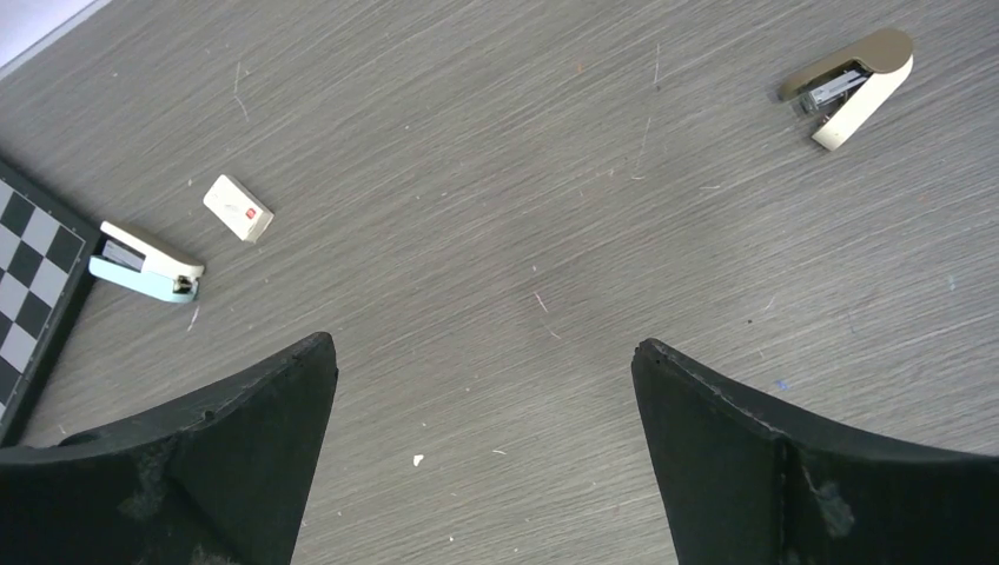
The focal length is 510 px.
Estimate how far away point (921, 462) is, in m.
0.051
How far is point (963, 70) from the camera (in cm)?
30.7
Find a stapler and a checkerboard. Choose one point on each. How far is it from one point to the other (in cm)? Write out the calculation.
Stapler: at (844, 85), depth ≈ 30.9 cm
Checkerboard: at (50, 240), depth ≈ 47.0 cm
Gap in the image plane ≈ 63.4 cm
Depth gap = 47.0 - 30.9 = 16.1 cm
Total distance = √(gap in the image plane² + depth gap²) = √(63.4² + 16.1²) = 65.4 cm
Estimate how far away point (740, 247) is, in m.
0.335
